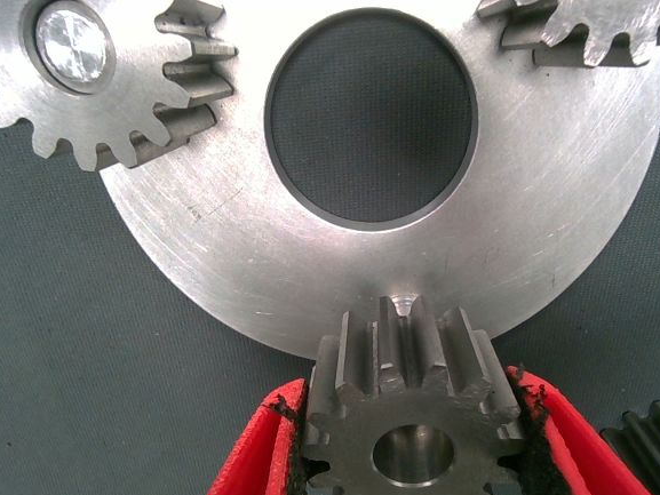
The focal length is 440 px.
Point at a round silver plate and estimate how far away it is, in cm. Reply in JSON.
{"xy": [546, 185], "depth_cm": 10.9}
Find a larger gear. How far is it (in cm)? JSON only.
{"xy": [413, 408], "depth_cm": 7.5}
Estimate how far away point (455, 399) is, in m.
0.07
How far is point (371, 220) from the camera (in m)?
0.12
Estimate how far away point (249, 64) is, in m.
0.10
